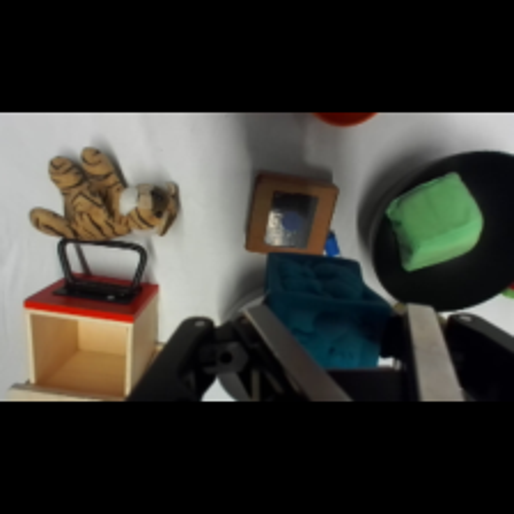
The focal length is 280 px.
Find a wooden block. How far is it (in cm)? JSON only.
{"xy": [290, 214], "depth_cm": 30.2}
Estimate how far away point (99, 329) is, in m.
0.400
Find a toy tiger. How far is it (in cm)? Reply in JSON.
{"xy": [104, 200], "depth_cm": 30.3}
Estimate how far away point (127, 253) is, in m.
0.364
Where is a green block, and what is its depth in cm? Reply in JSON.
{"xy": [434, 221], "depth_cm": 30.1}
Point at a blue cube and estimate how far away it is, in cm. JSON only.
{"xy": [322, 304], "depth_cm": 12.0}
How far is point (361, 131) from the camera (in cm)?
30.3
